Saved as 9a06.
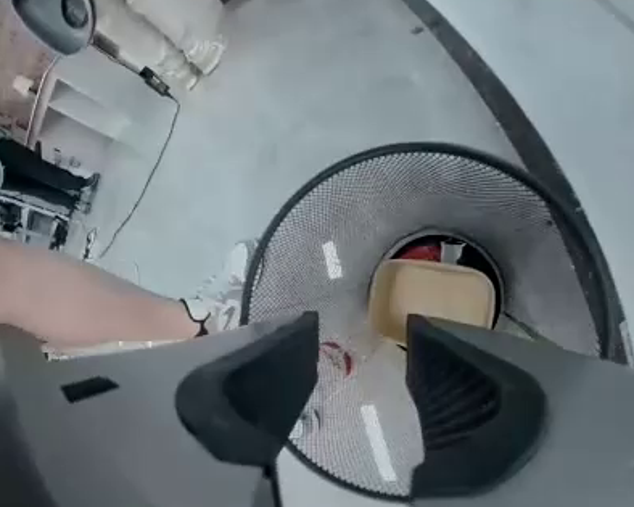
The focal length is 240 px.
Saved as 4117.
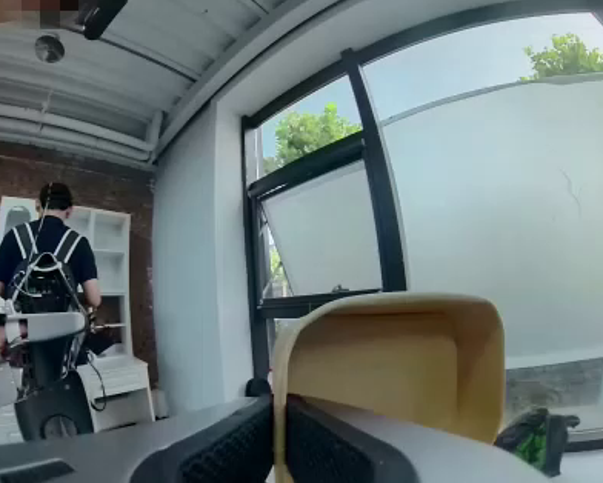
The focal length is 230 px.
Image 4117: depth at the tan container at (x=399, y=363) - 0.131 metres
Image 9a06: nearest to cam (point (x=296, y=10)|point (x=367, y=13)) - point (x=367, y=13)
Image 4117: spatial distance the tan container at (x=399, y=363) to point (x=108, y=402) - 2.299 metres
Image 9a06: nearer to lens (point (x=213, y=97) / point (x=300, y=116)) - point (x=300, y=116)
